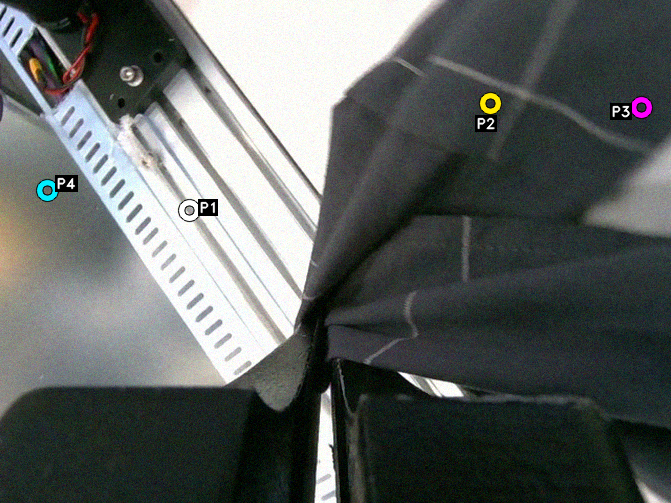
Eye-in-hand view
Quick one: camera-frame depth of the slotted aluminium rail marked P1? The distance between the lens and the slotted aluminium rail marked P1 is 27.1 centimeters.
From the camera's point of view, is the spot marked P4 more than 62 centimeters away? no
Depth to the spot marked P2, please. The camera depth at the spot marked P2 is 18.6 centimeters.
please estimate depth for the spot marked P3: The distance from the camera to the spot marked P3 is 17.9 centimeters.
